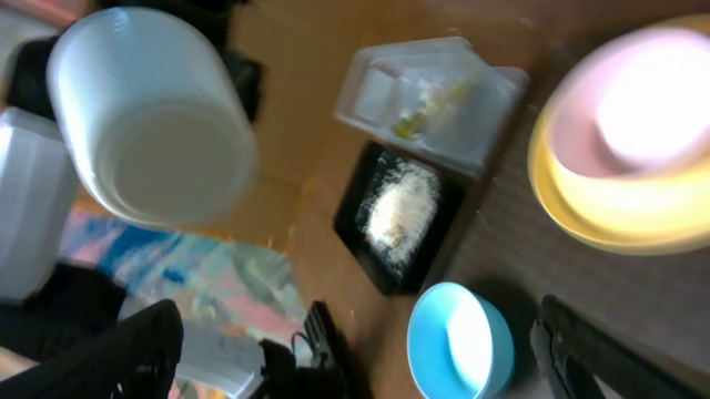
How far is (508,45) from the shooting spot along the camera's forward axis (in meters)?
0.473

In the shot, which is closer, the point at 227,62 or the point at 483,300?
the point at 227,62

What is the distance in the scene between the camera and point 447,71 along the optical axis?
0.552 metres

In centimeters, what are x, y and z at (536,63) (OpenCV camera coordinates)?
(21.6, -15.7, 41.9)

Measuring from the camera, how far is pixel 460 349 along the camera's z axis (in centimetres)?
39.9

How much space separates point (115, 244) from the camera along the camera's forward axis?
3.115ft

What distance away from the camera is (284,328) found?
1177 mm

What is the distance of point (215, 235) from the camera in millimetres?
1005

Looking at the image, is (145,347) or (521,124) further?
(521,124)

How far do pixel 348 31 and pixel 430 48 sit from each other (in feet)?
1.733

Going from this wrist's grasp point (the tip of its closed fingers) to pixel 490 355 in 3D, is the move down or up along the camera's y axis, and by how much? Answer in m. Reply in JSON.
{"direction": "down", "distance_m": 0.104}

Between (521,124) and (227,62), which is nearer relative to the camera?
(227,62)

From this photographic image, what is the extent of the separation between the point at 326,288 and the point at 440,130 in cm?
45.0

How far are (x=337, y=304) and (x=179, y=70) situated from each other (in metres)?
0.610

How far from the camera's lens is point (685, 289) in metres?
0.247

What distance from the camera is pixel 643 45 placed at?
27.0cm

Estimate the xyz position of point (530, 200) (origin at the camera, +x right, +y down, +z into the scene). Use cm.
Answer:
(18.7, 0.2, 37.5)

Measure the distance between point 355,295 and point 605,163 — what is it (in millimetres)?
444

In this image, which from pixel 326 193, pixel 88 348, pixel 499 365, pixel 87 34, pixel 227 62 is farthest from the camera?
pixel 326 193

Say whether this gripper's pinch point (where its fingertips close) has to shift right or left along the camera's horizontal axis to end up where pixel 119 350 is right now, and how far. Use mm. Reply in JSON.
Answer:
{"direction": "left", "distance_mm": 46}

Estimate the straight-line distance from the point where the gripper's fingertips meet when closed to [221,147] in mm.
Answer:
78

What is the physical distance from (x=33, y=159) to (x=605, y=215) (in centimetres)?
48.9

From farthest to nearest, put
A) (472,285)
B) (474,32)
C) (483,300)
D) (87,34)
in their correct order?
1. (474,32)
2. (472,285)
3. (483,300)
4. (87,34)

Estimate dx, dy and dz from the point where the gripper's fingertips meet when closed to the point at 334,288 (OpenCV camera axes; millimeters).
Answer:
(-34, 146, 623)

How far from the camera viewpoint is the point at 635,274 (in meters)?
0.274

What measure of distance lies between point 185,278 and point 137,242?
0.550 feet

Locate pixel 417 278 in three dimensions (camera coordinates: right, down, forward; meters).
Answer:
(0.086, 0.106, 0.473)
